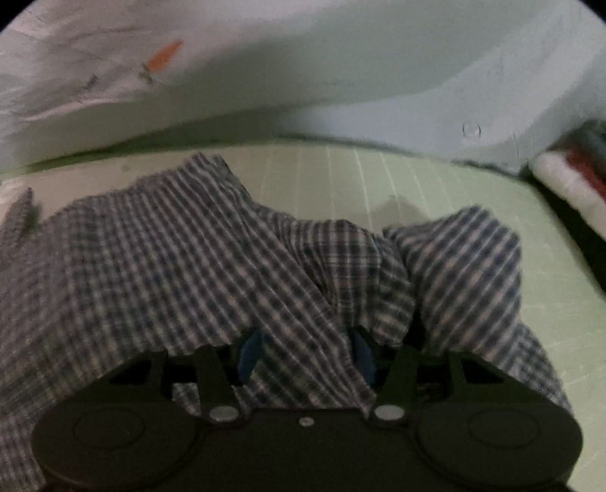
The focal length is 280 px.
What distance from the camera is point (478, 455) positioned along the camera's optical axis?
0.04m

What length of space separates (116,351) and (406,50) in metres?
0.43

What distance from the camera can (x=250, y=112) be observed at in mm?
340

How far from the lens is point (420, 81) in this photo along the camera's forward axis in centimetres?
30.7

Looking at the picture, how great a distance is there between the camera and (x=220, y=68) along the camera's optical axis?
28.2cm

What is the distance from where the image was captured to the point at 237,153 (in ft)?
1.09

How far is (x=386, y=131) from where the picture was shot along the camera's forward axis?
1.206 feet

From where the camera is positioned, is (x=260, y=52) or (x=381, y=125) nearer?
(x=260, y=52)

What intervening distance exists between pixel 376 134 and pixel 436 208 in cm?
15.4

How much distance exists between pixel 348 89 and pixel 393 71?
6.8 centimetres

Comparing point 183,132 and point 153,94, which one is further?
point 183,132

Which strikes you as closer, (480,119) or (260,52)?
(260,52)

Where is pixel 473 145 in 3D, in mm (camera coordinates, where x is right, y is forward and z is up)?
(260, 363, 182)

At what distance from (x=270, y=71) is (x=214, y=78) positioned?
72mm

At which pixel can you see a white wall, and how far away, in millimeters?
(341, 76), 308 millimeters

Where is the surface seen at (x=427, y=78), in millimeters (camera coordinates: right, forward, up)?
(163, 302, 249)

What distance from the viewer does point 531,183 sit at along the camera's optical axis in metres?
0.39

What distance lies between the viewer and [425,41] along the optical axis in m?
0.26
